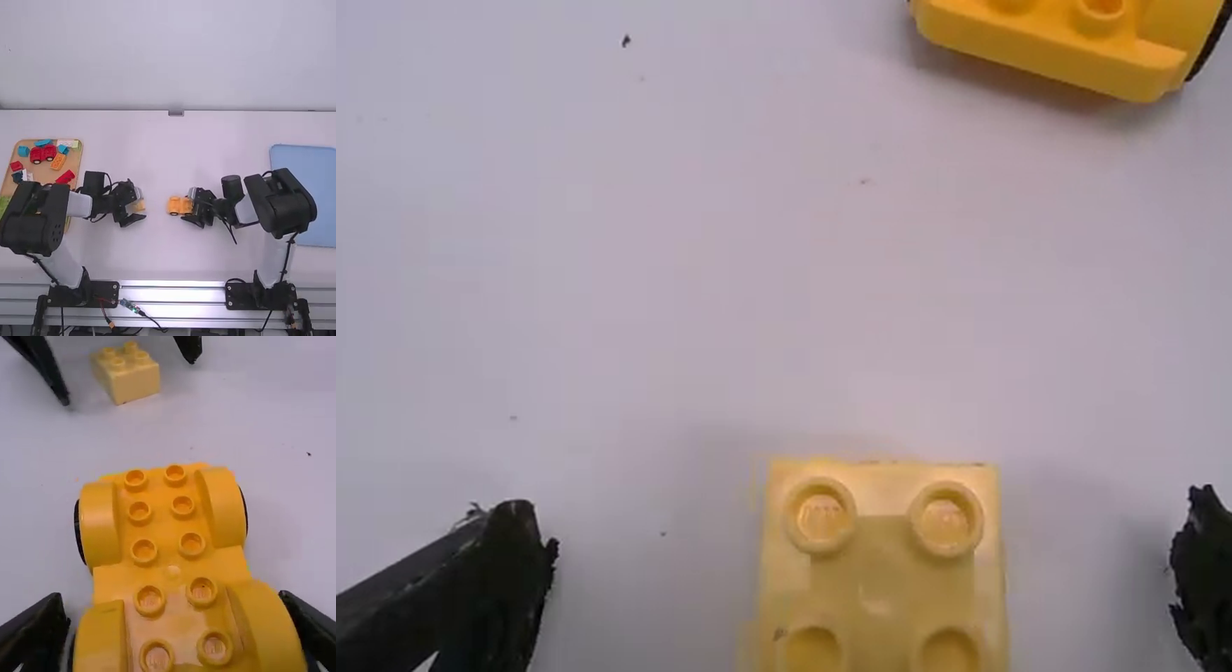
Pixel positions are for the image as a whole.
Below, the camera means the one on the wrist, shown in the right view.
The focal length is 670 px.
> whats the distance gripper tips -> the pale yellow studded brick at pixel x=881, y=601
Use centimetres. Use a full sentence.
The distance from the fingertips to the pale yellow studded brick at pixel x=881, y=601 is 1.1 centimeters.
